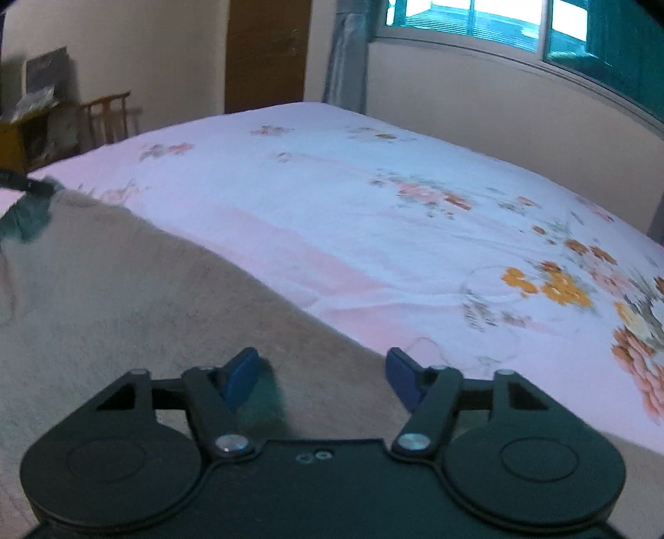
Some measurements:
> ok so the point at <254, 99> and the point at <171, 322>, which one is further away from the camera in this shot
Probably the point at <254, 99>.
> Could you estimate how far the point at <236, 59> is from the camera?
It's 168.4 cm away.
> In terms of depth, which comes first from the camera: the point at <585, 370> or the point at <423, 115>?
The closer one is the point at <585, 370>.
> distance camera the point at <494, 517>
Estimated at 3.4 cm.
